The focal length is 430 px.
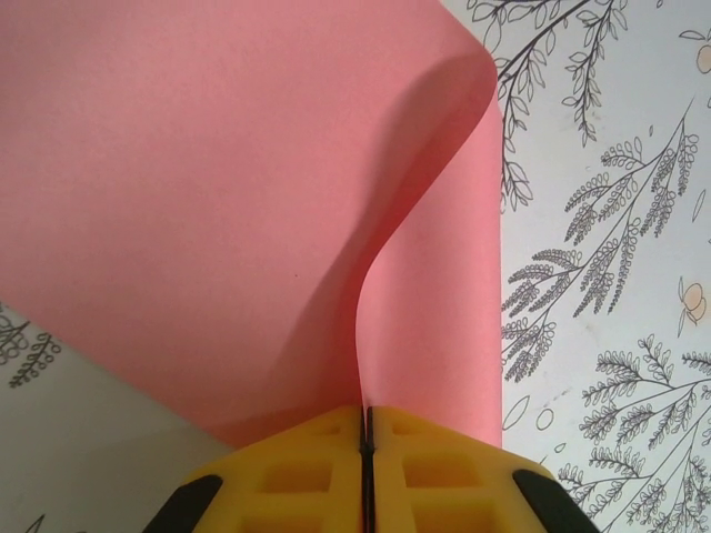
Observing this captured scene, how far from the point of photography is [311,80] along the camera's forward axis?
83 mm

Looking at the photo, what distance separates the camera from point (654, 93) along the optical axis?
0.402 ft

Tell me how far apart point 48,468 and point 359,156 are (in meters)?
0.080

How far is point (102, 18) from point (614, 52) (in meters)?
0.120

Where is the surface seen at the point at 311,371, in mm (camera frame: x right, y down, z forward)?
(-10, 21, 88)

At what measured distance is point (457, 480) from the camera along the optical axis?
0.236ft

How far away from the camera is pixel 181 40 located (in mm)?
73

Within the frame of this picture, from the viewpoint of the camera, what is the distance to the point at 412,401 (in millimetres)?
97

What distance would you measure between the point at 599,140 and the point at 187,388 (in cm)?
11.8

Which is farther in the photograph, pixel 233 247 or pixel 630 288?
pixel 630 288

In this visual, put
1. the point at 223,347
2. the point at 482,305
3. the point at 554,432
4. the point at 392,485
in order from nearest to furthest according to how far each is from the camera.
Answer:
the point at 392,485
the point at 223,347
the point at 482,305
the point at 554,432

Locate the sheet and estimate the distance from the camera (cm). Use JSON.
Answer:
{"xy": [222, 200], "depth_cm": 7.8}

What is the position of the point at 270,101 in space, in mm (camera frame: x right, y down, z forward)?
(-16, -31, 80)

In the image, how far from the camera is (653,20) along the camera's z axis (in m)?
0.119

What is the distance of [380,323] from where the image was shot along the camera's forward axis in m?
0.093

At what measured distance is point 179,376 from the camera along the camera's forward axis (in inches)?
3.12

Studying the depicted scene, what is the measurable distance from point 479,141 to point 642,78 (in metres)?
0.062

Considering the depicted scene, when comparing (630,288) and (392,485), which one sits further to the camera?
(630,288)
